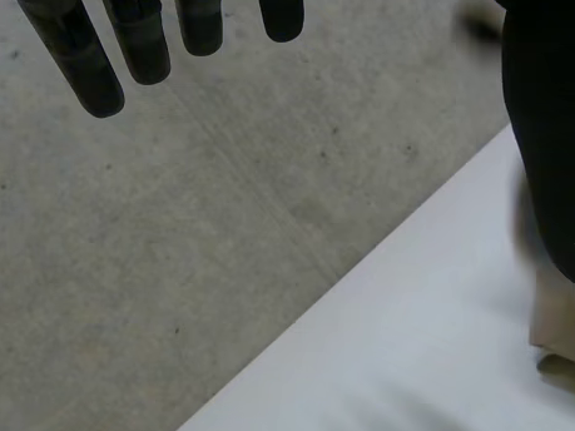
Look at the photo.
The camera is separated from the spot at pixel [487, 152] by 29 inches.
The distance from the spot at pixel [487, 152] to the spot at pixel [51, 234] is 24 inches.
The distance between the lens and the spot at pixel [249, 9] is 27 inches.
The photo places the spot at pixel [51, 234] at a depth of 24 inches.
The estimated depth of the spot at pixel [341, 138] from the camera is 28 inches.
